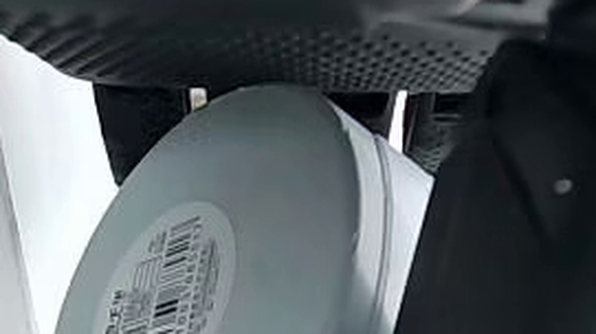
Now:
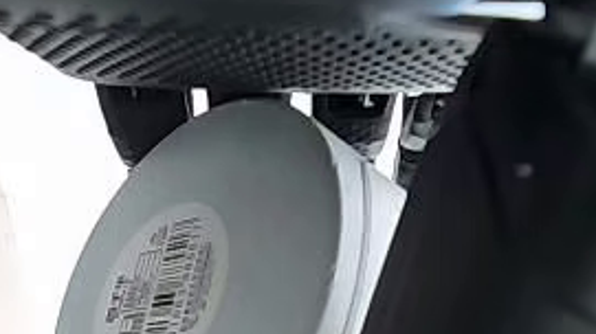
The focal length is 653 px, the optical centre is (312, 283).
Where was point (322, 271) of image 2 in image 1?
moved
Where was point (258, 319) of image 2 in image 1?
moved
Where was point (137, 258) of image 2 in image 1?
moved
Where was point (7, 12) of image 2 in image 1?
on the gripper
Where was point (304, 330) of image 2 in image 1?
moved
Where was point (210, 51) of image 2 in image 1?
on the gripper
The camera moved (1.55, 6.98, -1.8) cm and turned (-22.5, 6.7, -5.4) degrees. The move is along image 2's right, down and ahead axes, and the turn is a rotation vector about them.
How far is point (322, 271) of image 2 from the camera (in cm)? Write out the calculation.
Same point in image 1: it moved, so can't triangulate
Estimated depth ≈ 7.4 cm
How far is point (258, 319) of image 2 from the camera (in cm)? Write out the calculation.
Same point in image 1: it moved, so can't triangulate
Estimated depth ≈ 7.8 cm
